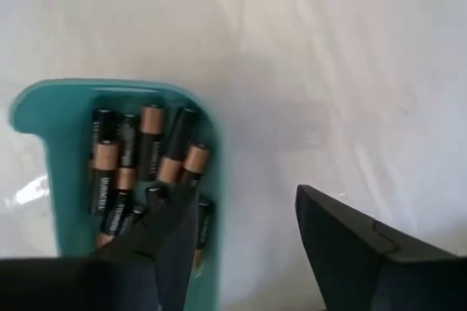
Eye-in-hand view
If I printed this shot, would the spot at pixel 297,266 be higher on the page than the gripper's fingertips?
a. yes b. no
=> b
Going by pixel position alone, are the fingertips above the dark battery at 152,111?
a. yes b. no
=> b
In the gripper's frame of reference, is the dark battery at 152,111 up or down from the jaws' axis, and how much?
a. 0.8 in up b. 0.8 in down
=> a
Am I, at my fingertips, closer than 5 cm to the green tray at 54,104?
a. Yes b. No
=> b
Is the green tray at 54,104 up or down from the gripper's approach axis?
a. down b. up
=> b
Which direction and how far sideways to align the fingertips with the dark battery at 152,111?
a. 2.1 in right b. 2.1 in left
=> b
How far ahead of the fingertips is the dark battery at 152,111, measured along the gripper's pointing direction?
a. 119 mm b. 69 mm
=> b
